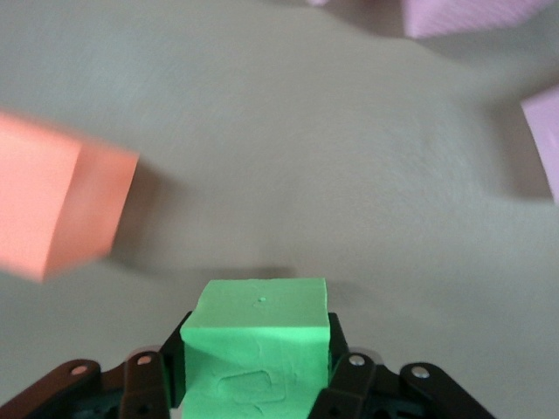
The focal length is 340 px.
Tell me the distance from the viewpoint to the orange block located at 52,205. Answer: roughly 14.8 centimeters
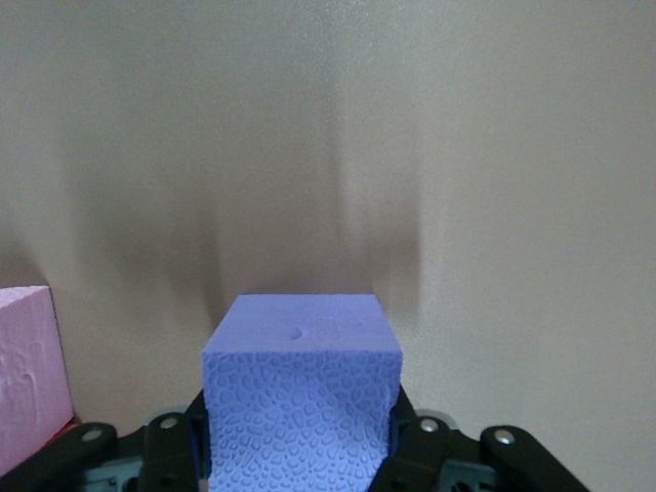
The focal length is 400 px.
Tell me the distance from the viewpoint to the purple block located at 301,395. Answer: roughly 11.9 centimeters
